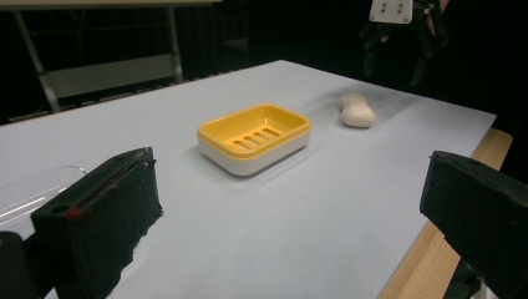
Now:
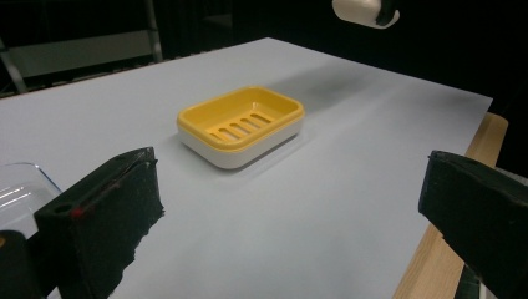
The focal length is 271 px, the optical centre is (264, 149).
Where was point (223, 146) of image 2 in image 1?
[237, 155]
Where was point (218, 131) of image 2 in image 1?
[233, 143]
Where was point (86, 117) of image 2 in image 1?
[117, 131]
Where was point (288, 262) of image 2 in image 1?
[292, 256]
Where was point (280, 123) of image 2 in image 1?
[289, 136]
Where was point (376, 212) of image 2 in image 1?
[376, 216]
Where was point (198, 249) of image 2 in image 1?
[213, 243]
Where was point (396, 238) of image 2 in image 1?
[393, 239]
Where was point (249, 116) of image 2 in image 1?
[261, 130]
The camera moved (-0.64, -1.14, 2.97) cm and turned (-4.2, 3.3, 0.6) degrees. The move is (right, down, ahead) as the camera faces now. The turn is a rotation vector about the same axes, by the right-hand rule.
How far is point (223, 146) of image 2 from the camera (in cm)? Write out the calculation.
Same point in image 1: (237, 155)
Lens distortion: small
Corrected for the turn = (237, 155) rotated by (4.2, -3.3, -0.6) degrees = (221, 135)
Parallax in y = 135 - 146 = -11 px
Pixels from centre = 135 - 149 = -14 px
Depth = (focal length × move down - pixels from centre × move ahead) / parallax = (271 × (-1.14) - (-14) × 2.97) / (-11) = (-308.94 - (-41.58)) / (-11) = -267.36 / (-11) = 24.3 cm
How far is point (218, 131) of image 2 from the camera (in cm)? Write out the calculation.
Same point in image 1: (233, 143)
Lens distortion: small
Corrected for the turn = (233, 143) rotated by (4.2, -3.3, -0.6) degrees = (217, 123)
Parallax in y = 123 - 131 = -8 px, too small to triangulate
Depth by eye ≈ 31.2 cm
